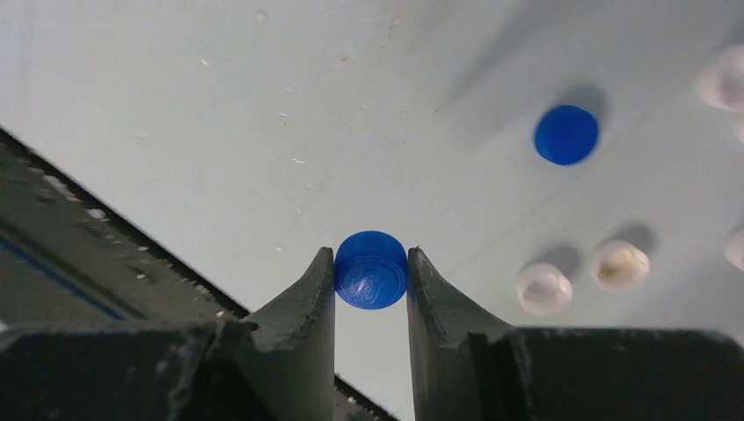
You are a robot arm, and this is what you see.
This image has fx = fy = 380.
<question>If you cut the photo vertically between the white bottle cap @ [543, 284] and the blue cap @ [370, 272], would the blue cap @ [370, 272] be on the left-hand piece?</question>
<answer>yes</answer>
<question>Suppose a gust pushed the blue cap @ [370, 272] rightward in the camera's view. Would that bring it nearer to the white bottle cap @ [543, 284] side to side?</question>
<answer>yes</answer>
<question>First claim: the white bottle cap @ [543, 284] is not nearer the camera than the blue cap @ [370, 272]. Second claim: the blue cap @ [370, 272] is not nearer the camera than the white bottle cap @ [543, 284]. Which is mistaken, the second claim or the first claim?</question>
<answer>the second claim</answer>
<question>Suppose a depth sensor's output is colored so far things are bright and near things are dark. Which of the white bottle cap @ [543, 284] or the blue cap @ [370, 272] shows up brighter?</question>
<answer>the white bottle cap</answer>
